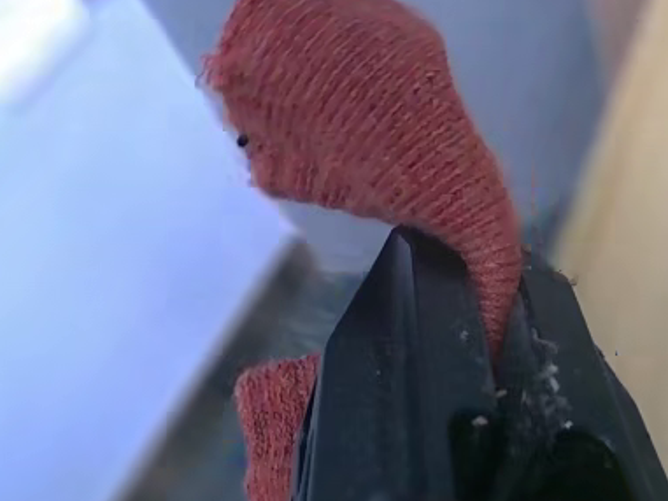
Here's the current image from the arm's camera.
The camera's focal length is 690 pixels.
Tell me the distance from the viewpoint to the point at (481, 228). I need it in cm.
7.1
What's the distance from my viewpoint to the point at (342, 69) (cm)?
7.3
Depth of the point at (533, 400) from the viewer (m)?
0.063
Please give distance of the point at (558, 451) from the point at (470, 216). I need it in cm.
2.4
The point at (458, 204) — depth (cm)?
7.1
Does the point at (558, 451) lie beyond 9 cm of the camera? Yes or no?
No.
